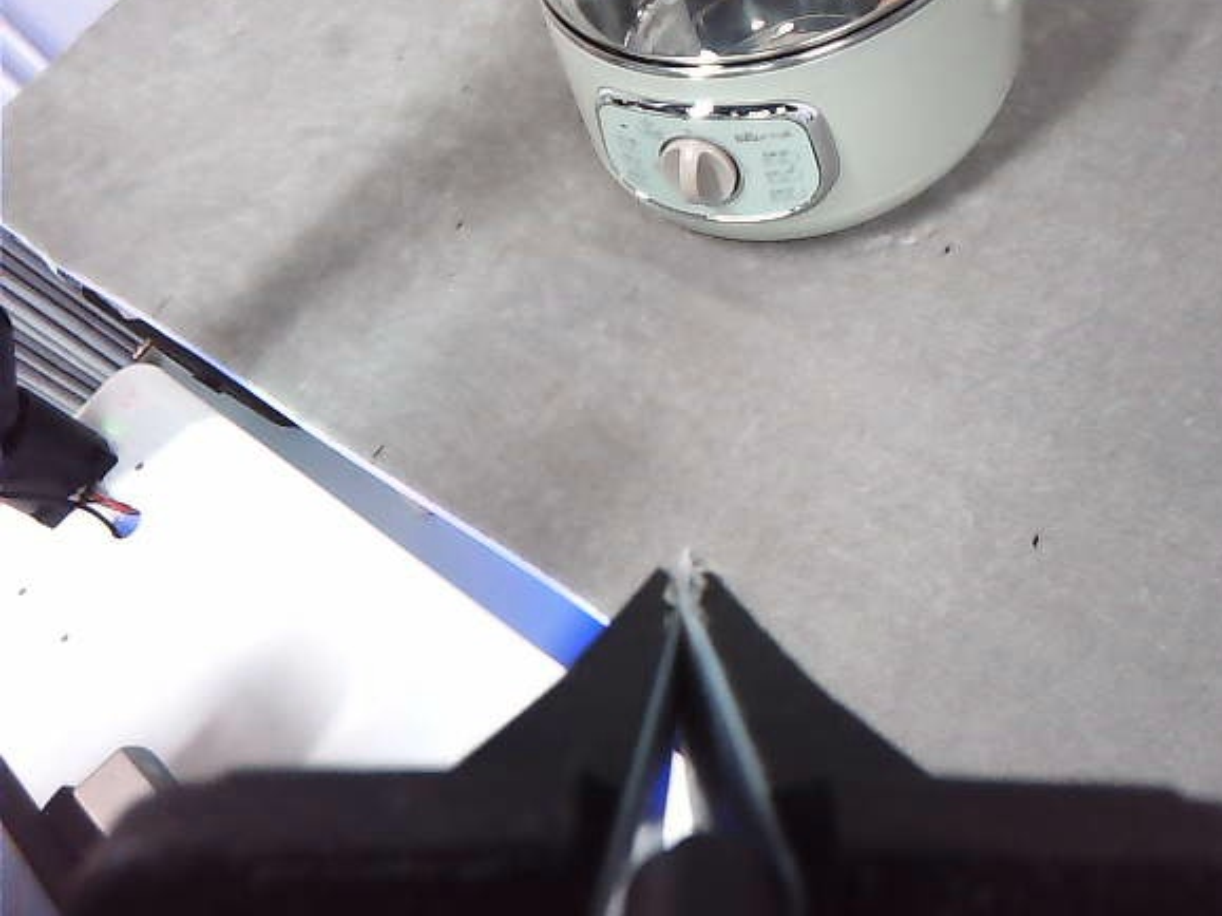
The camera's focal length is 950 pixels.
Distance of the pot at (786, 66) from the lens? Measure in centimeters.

About 40.2 centimeters.

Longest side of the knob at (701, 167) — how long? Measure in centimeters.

About 3.9 centimeters.

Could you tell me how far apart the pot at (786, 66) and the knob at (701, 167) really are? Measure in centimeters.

About 6.2 centimeters.

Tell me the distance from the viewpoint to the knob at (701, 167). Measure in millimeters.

About 441 millimeters.

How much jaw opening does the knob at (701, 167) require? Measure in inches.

About 1.1 inches.

